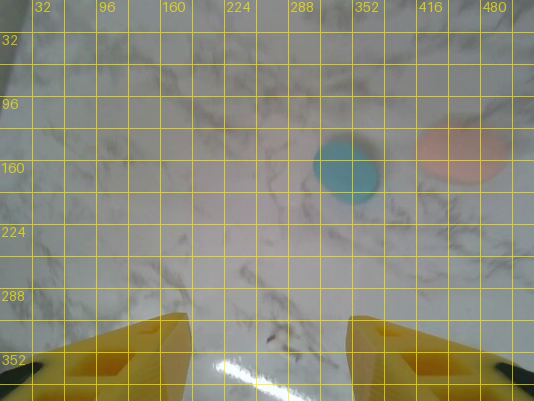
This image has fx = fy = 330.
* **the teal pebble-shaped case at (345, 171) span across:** 4.2 cm
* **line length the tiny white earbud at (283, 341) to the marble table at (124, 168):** 29.1 cm
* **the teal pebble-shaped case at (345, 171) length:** 6.0 cm
